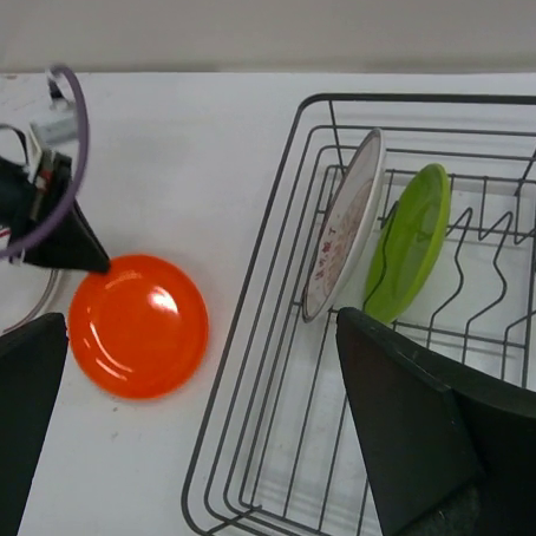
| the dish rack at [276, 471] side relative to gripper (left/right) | right |
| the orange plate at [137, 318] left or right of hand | left |
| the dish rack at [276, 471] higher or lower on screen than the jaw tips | lower |
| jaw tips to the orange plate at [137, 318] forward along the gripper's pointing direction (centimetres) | 18.8 |
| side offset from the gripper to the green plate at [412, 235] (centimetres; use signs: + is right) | 16.6 |
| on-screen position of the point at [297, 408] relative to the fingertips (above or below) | below |
